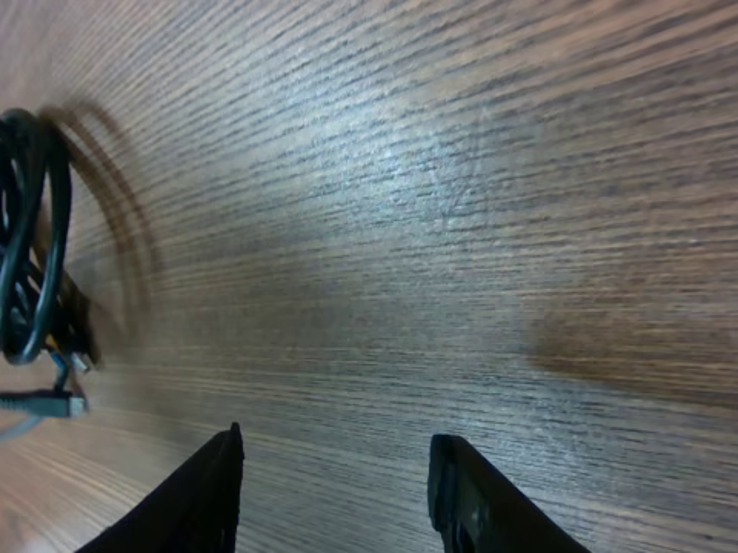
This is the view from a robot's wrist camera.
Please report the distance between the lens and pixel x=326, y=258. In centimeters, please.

Around 13.5 cm

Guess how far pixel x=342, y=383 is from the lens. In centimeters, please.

Around 14.5 cm

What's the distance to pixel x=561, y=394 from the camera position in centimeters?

Around 10.6 cm

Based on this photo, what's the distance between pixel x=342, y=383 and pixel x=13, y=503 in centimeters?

Around 52.2 cm

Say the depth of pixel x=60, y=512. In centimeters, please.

Around 37.5 cm

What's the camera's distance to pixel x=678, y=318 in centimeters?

Around 9.0 cm

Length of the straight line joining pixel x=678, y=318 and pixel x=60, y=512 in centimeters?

Around 44.8 cm

